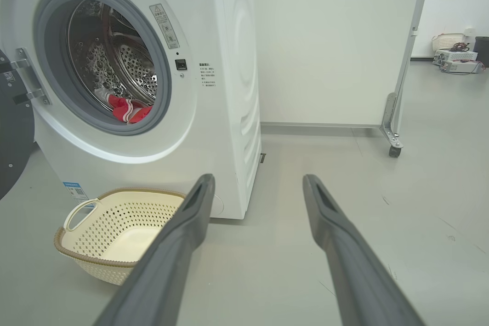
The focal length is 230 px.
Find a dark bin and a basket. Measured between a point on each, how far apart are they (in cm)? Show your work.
Dark bin: pixel (487, 44), depth ≈ 208.8 cm
Basket: pixel (105, 243), depth ≈ 62.5 cm
Difference across the image ≈ 307.6 cm
Depth difference = 208.8 - 62.5 = 146.3 cm
Total distance = √(difference across the image² + depth difference²) = √(307.6² + 146.3²) = 340.6 cm
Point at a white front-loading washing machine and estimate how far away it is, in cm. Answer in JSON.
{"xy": [156, 49], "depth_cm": 45.3}
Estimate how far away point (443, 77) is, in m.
2.11
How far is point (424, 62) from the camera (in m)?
2.64
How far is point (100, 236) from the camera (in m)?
0.61
